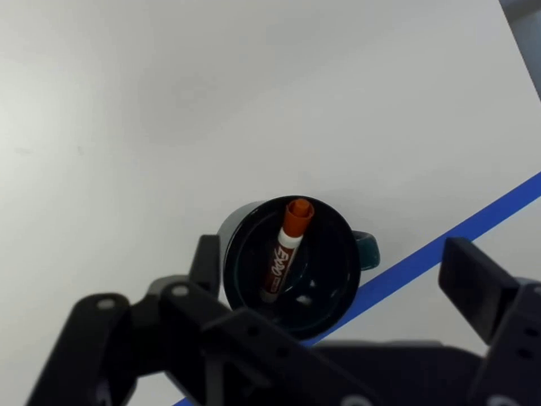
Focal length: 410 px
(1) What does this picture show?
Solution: A black robotic gripper is over a dark mug holding an orange-capped Expo marker, on a white surface with a blue stripe.
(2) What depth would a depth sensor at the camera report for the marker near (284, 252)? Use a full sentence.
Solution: The distance from the camera to the marker near (284, 252) is 0.301 meters.
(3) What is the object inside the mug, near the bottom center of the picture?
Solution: It is an Expo marker with an orange cap.
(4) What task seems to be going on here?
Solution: Handling a mug with a marker in it
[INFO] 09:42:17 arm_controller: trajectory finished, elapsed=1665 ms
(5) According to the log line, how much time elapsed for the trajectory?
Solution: 1665 ms
